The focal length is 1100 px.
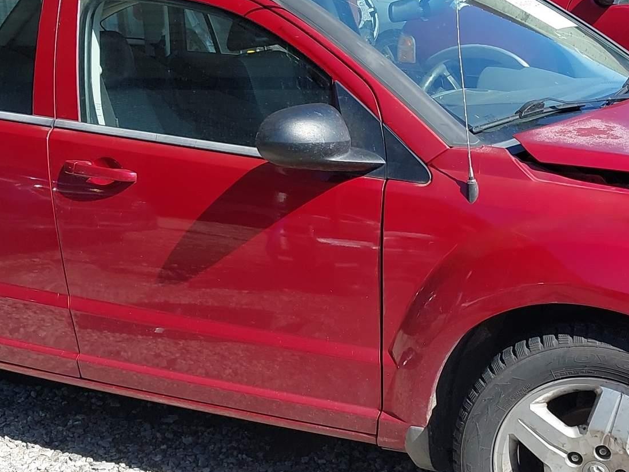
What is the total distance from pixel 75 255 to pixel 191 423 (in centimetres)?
98

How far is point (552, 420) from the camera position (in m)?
2.92

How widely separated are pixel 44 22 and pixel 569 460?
225 centimetres

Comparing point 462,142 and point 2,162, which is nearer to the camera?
point 462,142

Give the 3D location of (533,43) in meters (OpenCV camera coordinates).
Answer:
(0.77, -0.67, 3.87)

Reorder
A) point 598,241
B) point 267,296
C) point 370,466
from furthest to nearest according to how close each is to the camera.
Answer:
point 370,466, point 267,296, point 598,241

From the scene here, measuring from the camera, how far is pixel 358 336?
10.6 ft

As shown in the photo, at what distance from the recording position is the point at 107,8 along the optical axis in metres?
3.70

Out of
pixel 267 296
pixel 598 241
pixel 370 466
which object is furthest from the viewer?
pixel 370 466

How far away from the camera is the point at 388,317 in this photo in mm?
3155

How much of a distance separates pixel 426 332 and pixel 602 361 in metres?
0.51

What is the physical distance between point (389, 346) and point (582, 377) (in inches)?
23.1

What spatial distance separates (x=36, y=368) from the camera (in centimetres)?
399

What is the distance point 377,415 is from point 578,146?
38.6 inches

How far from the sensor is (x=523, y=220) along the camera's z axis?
2918 mm

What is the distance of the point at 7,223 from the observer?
12.7ft

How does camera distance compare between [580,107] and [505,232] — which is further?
[580,107]

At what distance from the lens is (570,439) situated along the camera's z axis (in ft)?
9.50

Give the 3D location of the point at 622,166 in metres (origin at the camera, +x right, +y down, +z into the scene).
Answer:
(0.81, -0.18, 2.88)

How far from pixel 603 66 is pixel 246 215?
1.50 m

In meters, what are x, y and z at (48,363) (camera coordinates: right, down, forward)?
(-0.94, 0.46, 3.96)

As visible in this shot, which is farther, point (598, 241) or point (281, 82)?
point (281, 82)

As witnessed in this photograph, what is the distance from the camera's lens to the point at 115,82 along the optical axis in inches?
145
